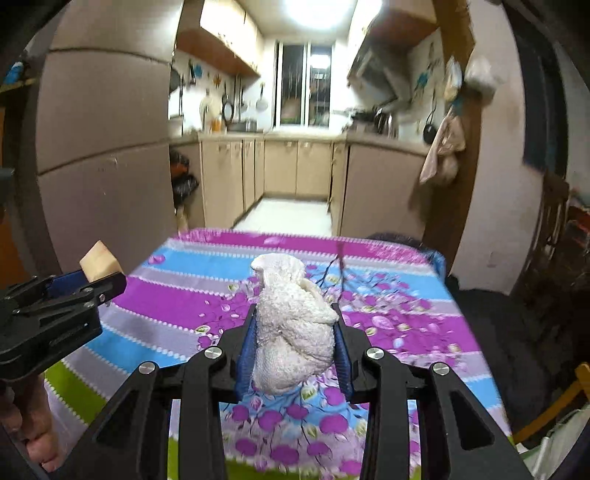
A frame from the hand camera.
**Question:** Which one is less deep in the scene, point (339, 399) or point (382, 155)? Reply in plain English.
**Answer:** Point (339, 399) is nearer.

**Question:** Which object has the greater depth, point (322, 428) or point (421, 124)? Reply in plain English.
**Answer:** Point (421, 124) is further.

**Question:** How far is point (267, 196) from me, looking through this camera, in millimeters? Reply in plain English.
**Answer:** The camera is 2792mm from point (267, 196).

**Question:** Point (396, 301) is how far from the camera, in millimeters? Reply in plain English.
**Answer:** I'd estimate 315mm.

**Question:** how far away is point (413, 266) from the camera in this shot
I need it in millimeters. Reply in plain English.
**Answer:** Its depth is about 410mm.

